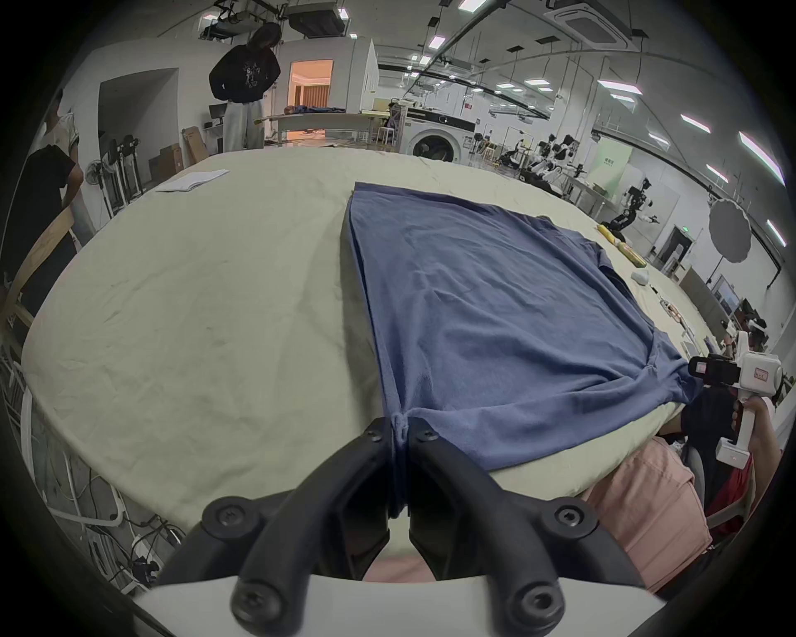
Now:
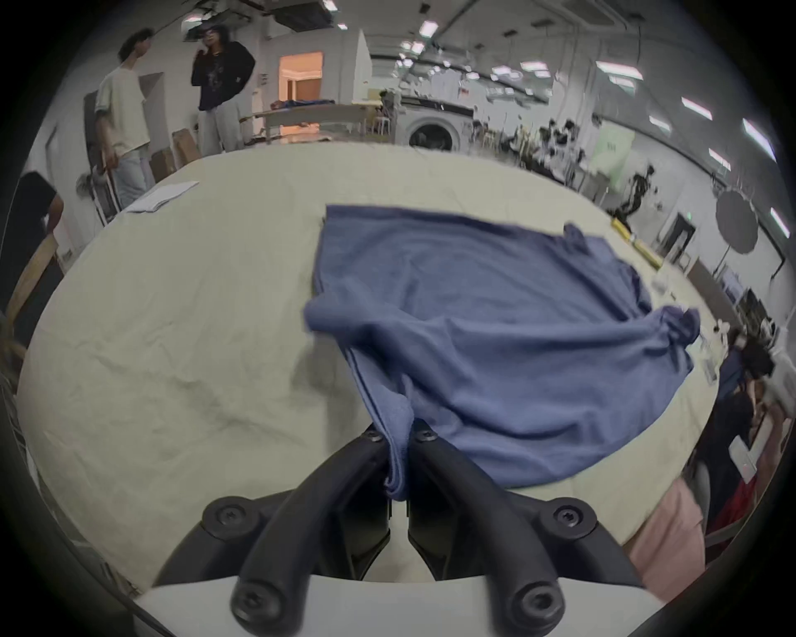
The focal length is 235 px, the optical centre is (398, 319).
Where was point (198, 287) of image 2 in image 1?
[252, 239]
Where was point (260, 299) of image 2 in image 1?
[309, 248]
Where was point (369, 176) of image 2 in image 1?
[383, 177]
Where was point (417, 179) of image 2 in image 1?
[423, 181]
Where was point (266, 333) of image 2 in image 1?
[316, 267]
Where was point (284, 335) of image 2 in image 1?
[331, 269]
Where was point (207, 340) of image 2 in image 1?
[266, 270]
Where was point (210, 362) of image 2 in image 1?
[269, 283]
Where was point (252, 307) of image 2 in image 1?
[303, 252]
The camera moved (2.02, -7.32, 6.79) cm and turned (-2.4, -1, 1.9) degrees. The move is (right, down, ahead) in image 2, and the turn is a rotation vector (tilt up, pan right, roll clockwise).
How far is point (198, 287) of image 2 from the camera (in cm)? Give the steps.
Same point in image 1: (252, 239)
Lens distortion: too large to triangulate
Depth by eye ≈ 18.4 cm
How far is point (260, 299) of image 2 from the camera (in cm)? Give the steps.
Same point in image 1: (309, 248)
Lens distortion: too large to triangulate
Depth by eye ≈ 18.8 cm
